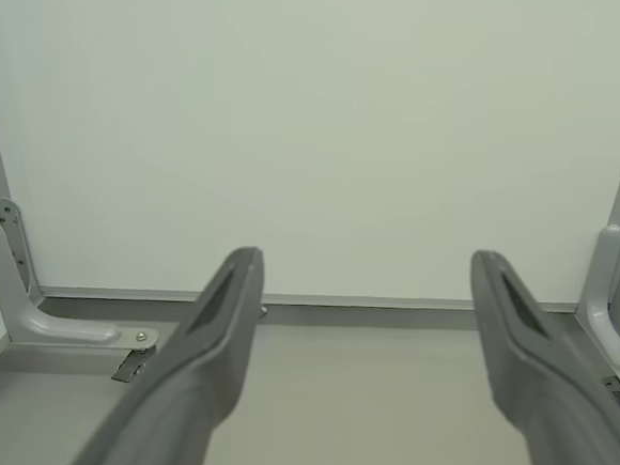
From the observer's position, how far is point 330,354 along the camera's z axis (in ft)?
2.935

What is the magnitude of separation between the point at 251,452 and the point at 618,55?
759mm

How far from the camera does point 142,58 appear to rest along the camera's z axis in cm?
73.9

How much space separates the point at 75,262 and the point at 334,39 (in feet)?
1.812

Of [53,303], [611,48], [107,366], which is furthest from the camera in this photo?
[53,303]

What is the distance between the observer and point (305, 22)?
2.330 ft

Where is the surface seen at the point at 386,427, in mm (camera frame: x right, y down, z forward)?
(112, 284, 754)

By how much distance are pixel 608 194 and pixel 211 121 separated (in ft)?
2.071

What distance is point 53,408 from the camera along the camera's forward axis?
0.785 m

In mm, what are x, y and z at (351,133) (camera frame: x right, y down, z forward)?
(63, -148, 777)

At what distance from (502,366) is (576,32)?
76.8cm

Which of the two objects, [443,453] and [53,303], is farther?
[53,303]

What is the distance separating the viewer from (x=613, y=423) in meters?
0.065

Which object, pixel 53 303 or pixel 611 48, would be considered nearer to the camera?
pixel 611 48

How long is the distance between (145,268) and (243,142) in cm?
28.1

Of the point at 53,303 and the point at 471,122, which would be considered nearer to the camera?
the point at 471,122

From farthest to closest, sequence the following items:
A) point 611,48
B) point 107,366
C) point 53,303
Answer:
1. point 53,303
2. point 107,366
3. point 611,48

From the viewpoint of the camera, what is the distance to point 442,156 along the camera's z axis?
2.588 feet

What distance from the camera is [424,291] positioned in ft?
2.946

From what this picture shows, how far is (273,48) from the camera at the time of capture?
2.386 feet

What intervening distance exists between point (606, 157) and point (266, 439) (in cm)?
66.3

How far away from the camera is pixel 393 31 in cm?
71.1

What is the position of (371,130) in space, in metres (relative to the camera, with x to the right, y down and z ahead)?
(0.092, -0.151, 0.774)
